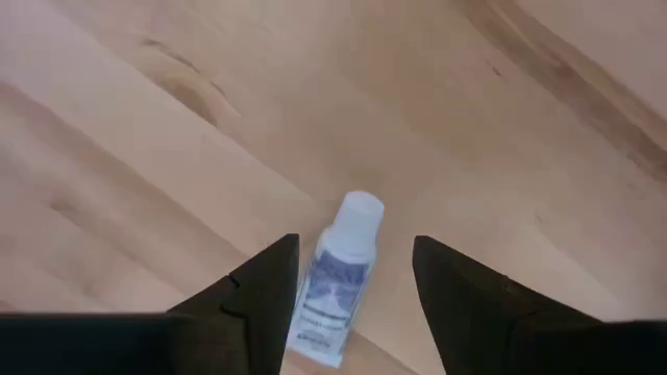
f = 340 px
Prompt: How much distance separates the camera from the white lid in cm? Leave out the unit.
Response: 13.6

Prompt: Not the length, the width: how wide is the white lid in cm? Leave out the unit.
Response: 1.7

